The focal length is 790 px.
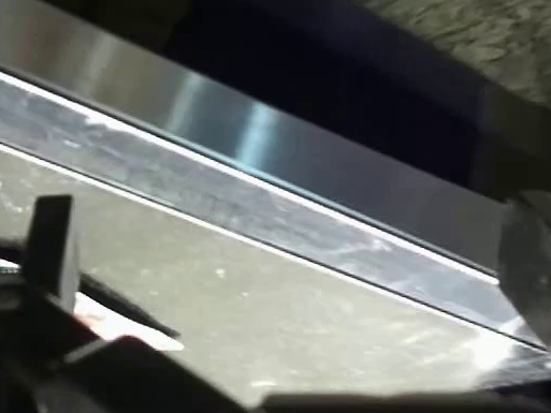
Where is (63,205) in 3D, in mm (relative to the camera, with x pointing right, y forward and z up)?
(-40, 144, 0)

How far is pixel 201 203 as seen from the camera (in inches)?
8.42

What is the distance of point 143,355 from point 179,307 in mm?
193

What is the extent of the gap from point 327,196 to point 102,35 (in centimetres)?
7.4

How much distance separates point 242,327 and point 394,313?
2.27 inches

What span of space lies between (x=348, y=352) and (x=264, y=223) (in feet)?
0.38

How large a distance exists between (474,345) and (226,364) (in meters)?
0.10

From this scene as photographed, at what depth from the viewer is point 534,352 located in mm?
306

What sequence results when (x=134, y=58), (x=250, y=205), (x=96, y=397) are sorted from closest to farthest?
(x=96, y=397) → (x=134, y=58) → (x=250, y=205)

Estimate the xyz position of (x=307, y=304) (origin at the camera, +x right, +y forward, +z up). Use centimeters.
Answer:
(1.0, 27.7, -3.3)

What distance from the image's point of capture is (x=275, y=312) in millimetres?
285

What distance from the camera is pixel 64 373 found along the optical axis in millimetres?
90

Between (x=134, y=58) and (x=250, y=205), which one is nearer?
(x=134, y=58)

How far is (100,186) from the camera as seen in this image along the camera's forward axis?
0.680 feet

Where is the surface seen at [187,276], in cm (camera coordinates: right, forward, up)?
(-2.9, 25.9, -2.3)

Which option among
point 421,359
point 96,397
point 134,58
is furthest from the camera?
point 421,359

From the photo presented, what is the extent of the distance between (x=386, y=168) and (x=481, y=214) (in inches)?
1.57

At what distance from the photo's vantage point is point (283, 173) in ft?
0.67

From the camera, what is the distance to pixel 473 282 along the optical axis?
255 mm

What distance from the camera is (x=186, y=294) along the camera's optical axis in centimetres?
27.4

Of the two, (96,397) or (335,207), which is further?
(335,207)

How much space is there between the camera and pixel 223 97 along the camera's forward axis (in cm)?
19.8
